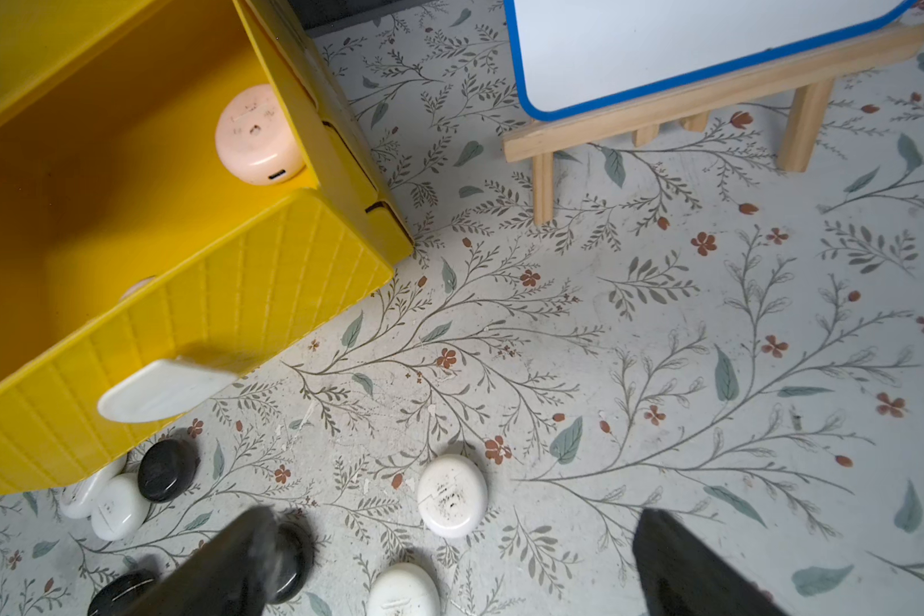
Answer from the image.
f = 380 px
What's the distance to the yellow plastic drawer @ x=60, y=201 from the camera position in inches?
About 9.2 inches.
how much to move the arm left or right and up or down so it lines up with the yellow plastic drawer
[inches]
9.6 inches to the left and 1.6 inches up.
